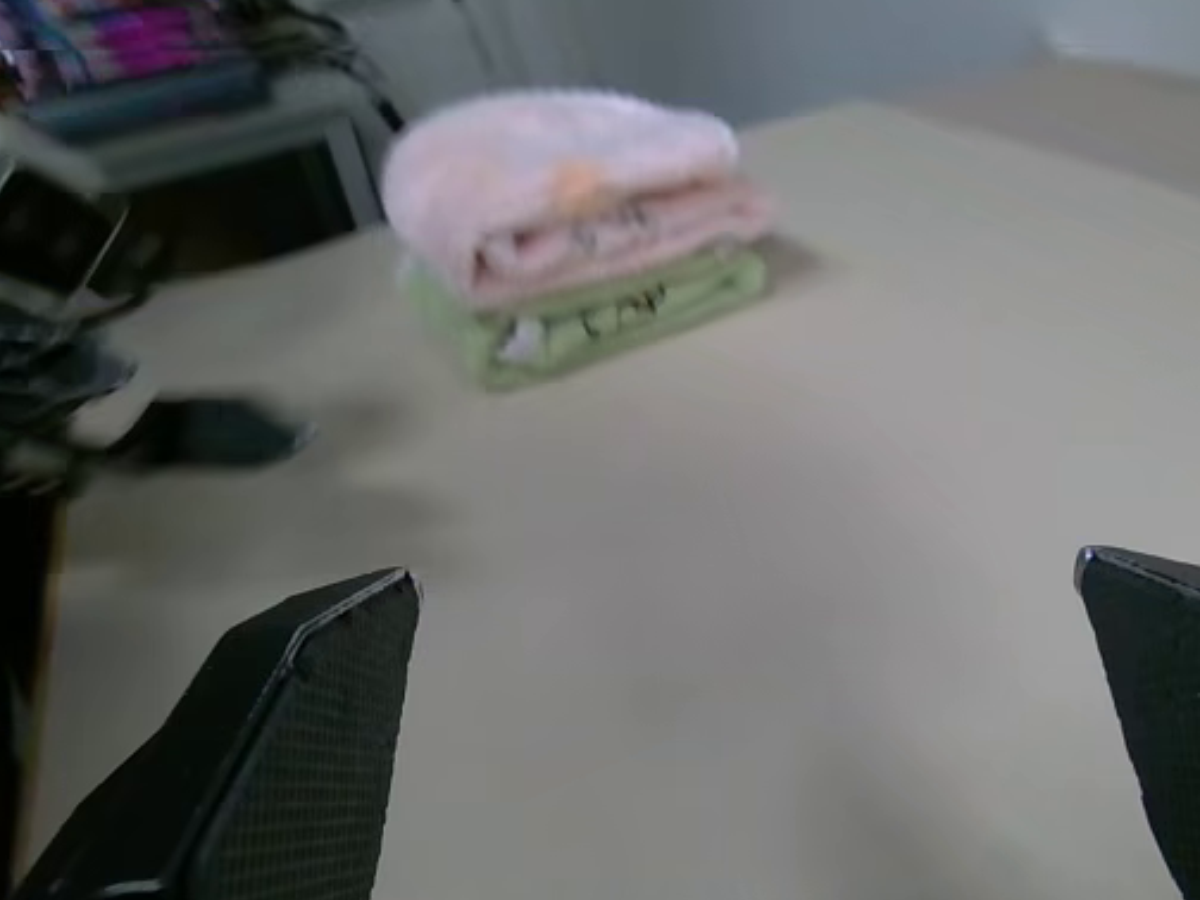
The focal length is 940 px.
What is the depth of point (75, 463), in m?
0.34
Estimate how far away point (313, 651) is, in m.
0.07
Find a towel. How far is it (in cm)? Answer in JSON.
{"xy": [525, 196], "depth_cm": 39.8}
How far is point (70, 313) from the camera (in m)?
0.30
